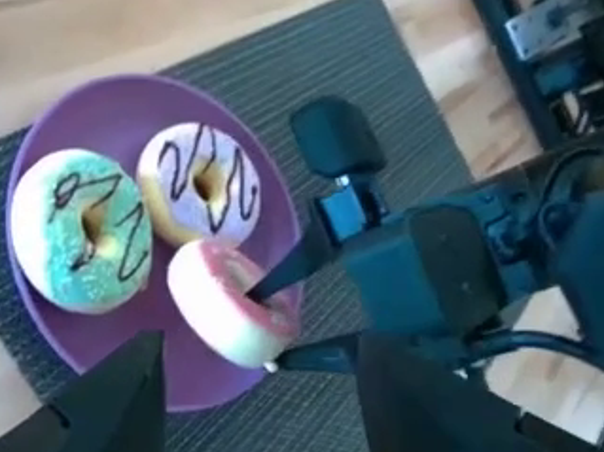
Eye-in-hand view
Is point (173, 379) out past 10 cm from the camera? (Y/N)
Y

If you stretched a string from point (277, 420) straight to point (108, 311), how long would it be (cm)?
approx 13.9 cm

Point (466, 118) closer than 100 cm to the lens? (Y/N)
Y

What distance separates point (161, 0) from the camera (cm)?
I'd estimate 37.6 cm.

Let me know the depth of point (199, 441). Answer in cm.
Maybe 32.6 cm.

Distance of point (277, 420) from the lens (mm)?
364 mm or so.

